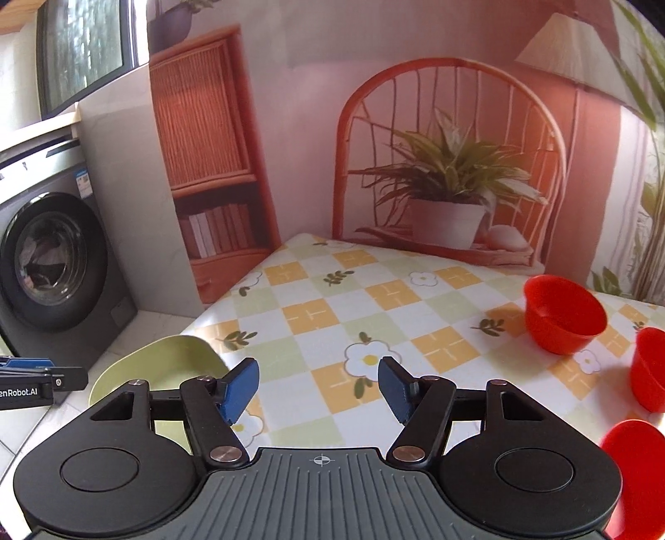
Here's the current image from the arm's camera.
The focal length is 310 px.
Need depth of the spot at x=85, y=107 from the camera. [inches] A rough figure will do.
It's roughly 31 in from the lens.
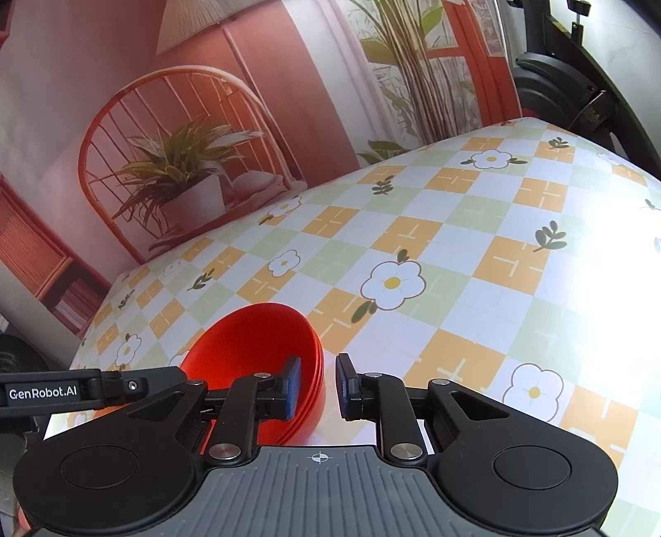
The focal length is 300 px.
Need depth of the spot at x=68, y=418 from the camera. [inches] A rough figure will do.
It's roughly 13 in from the lens.
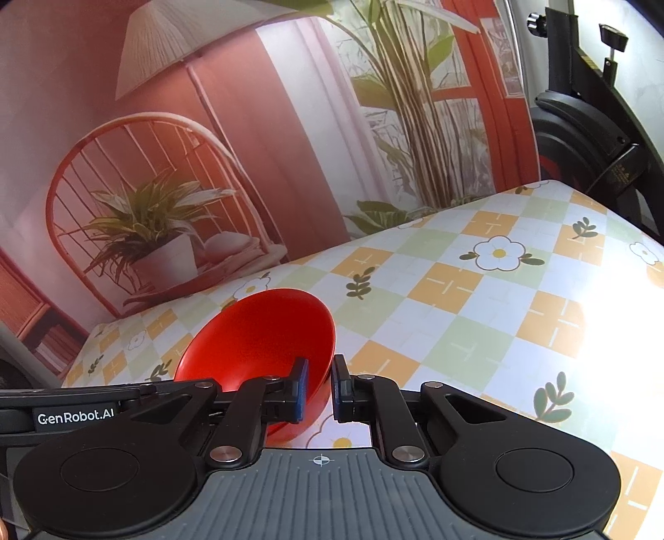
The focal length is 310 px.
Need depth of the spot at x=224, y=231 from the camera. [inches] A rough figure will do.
It's roughly 21 in from the lens.
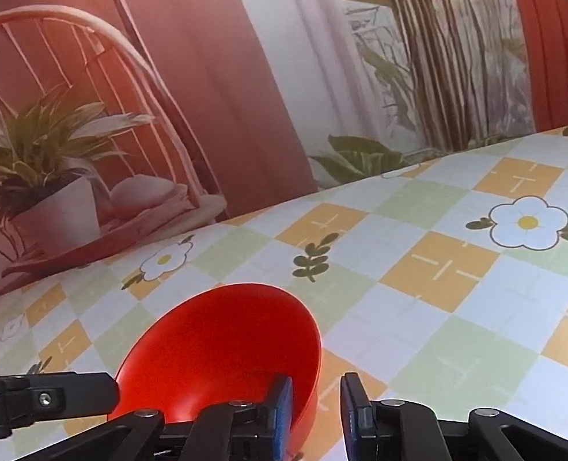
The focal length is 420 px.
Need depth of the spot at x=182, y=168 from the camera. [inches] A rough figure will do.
It's roughly 20 in from the lens.
